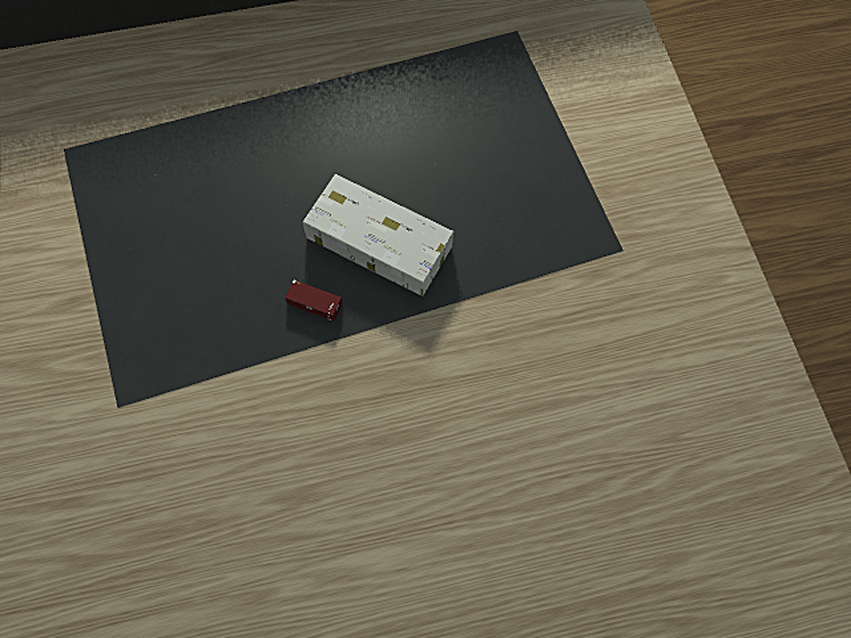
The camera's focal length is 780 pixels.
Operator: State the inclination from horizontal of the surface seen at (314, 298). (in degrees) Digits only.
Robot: 0
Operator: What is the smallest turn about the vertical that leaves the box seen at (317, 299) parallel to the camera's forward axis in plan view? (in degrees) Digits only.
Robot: 73
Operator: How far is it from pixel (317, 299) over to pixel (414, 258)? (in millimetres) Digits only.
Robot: 120
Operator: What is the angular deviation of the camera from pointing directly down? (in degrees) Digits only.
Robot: 22
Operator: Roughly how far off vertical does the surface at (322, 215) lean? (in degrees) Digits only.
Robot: 90
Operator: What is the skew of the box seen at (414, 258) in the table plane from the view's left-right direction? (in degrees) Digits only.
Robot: 28
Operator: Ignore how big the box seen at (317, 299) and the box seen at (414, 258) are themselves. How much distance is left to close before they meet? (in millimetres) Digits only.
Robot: 52
